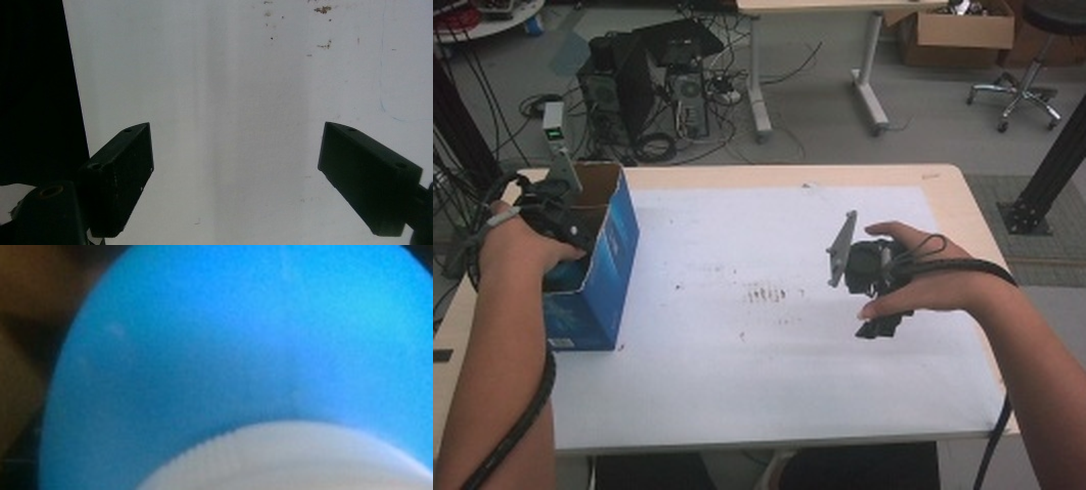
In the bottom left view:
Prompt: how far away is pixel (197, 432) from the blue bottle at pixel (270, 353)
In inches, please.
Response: 0.7 inches

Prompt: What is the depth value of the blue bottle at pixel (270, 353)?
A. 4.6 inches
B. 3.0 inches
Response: B

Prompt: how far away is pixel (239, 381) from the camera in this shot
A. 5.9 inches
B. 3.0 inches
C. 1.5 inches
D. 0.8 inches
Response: B

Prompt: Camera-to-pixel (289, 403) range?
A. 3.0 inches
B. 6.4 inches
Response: A

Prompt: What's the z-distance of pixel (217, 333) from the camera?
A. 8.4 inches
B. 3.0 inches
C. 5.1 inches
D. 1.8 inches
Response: B

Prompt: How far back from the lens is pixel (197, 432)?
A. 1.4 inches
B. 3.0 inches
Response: B

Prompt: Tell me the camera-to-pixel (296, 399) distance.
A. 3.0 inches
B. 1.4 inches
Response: A

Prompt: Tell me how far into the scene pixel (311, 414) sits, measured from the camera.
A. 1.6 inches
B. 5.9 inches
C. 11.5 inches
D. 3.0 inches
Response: D

